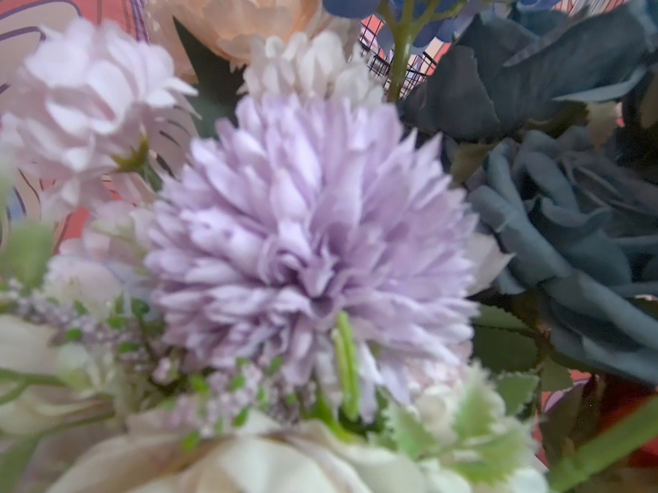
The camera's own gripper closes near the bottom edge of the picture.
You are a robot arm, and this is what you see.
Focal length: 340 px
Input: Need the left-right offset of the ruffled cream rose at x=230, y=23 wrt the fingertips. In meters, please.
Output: 0.027 to the left
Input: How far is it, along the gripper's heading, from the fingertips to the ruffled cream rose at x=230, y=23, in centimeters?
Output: 8.1
